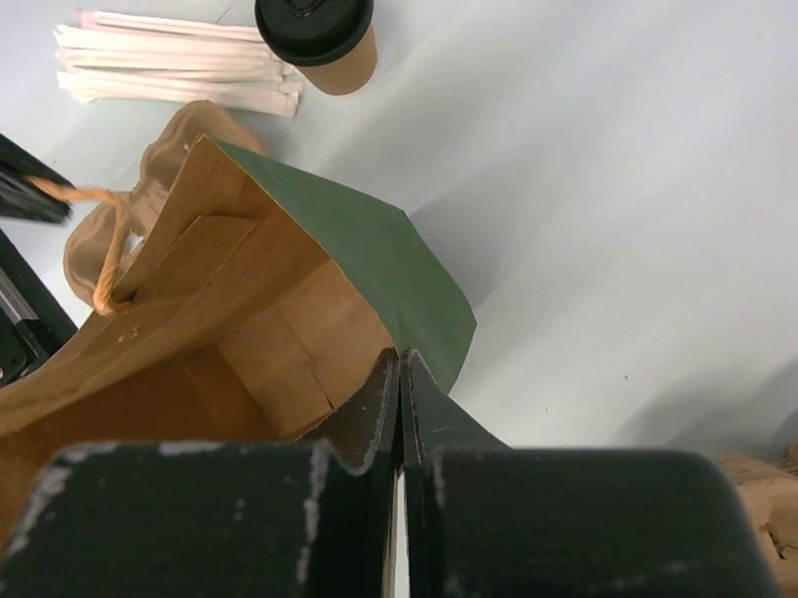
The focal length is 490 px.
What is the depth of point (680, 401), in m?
0.386
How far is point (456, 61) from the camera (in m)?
0.429
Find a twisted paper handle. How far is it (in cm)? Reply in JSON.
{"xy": [65, 193], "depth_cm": 17.6}
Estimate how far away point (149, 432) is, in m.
0.293
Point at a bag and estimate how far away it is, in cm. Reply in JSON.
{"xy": [253, 243], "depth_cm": 22.3}
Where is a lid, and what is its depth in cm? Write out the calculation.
Position in the image: (308, 31)
Edges: (261, 33), (364, 33)
Size in the image = 364 - 261 = 103 px
Physical size ≈ 7.7 cm
Depth = focal length * physical size / size in the image = 490 * 7.7 / 103 = 36.6 cm
